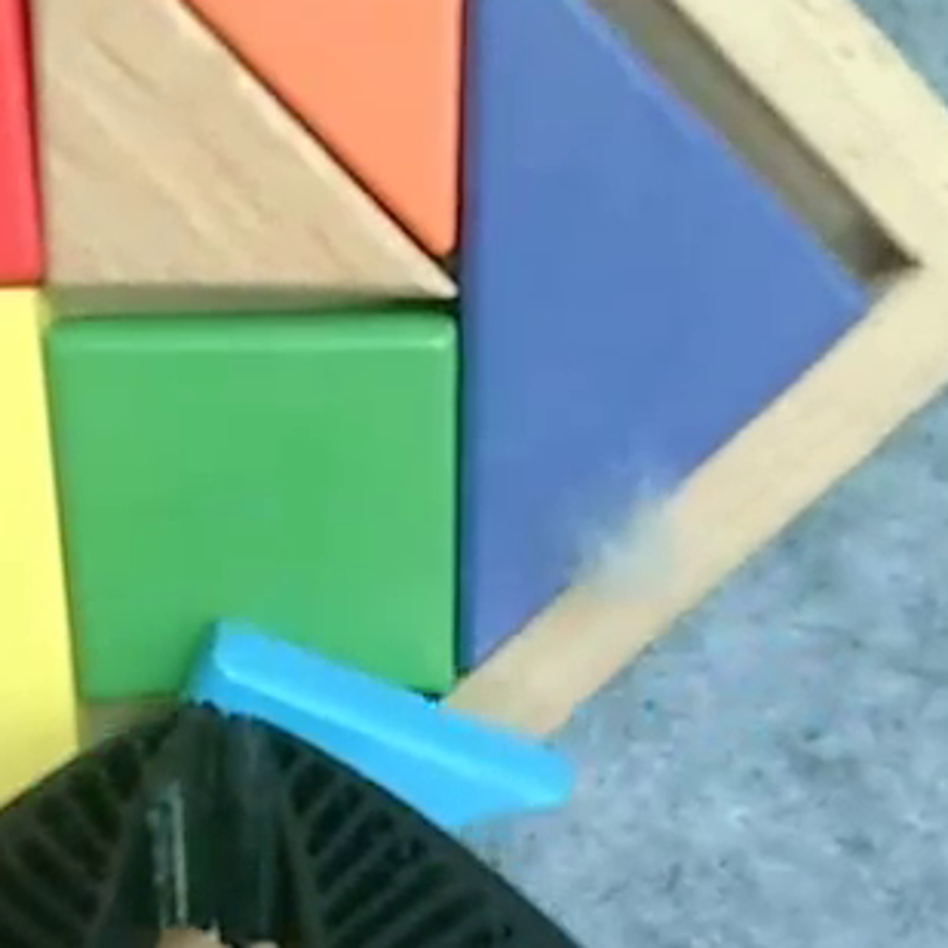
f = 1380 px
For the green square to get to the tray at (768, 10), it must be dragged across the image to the right.
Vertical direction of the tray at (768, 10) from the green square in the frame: up
